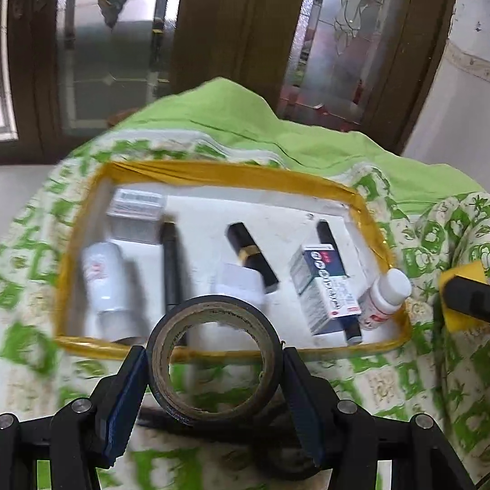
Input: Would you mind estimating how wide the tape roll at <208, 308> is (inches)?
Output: 2.2 inches
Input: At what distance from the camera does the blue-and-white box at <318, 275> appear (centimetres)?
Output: 22.2 centimetres
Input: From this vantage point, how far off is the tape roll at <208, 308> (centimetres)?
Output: 12.2 centimetres
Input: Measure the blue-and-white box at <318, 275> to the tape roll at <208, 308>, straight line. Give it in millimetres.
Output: 136 millimetres
